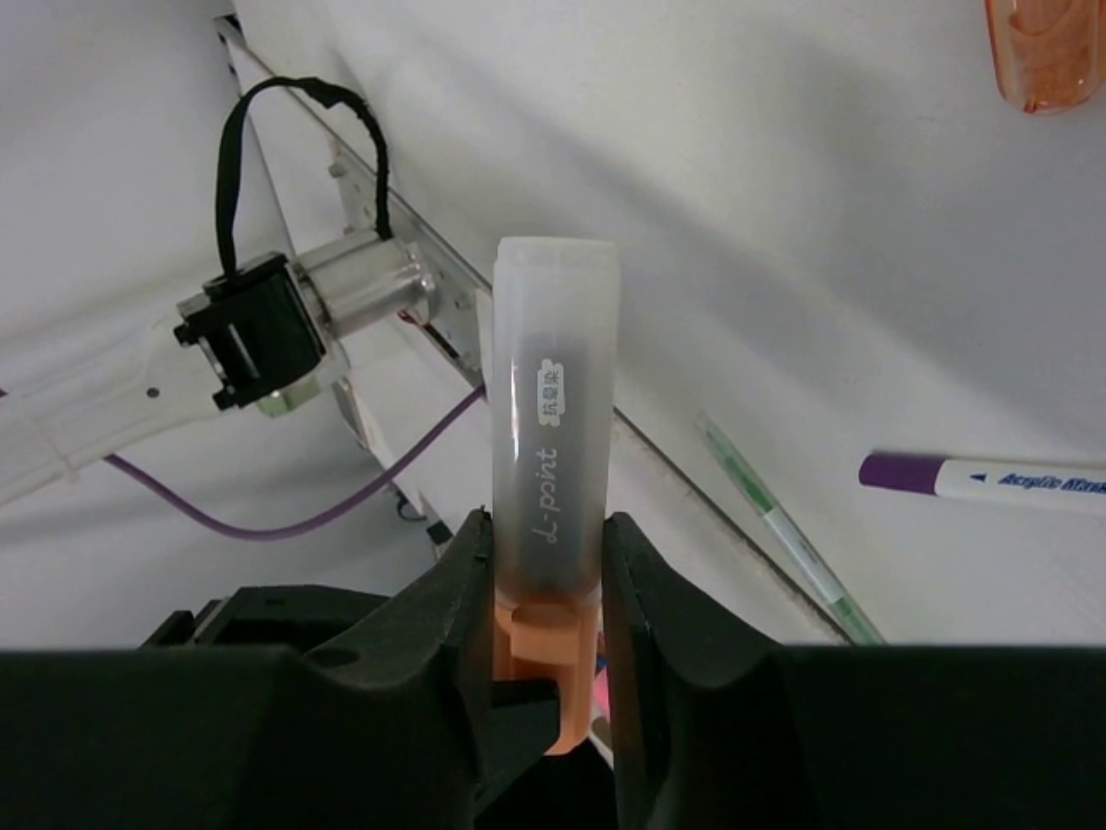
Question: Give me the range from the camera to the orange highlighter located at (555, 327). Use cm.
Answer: 12 cm

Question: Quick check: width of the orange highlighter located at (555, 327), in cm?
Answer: 2 cm

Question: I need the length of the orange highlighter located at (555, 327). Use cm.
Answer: 8 cm

